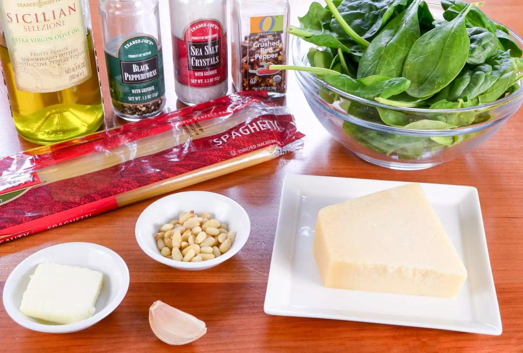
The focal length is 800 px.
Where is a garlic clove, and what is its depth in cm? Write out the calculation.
Location: (174, 324)
Edge pixels: (149, 314), (201, 335)
Span in the image = sqrt((201 - 149)^2 + (335 - 314)^2) = 56 px
True span: about 3.6 cm
Depth = focal length * true span / span in the image = 800 * 3.6 / 56 = 51.4 cm
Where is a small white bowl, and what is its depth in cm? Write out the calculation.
Location: (71, 259)
Edge pixels: (4, 298), (127, 269)
Span in the image = sqrt((127 - 4)^2 + (298 - 269)^2) = 126 px
True span: about 8.2 cm
Depth = focal length * true span / span in the image = 800 * 8.2 / 126 = 52.1 cm
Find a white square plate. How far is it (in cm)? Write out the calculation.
Location: (369, 305)
Edge pixels: (275, 244), (493, 280)
Span in the image = sqrt((493 - 275)^2 + (280 - 244)^2) = 221 px
True span: about 14.9 cm
Depth = focal length * true span / span in the image = 800 * 14.9 / 221 = 53.9 cm
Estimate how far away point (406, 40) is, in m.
0.59
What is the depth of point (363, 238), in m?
0.53
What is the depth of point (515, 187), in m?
0.65
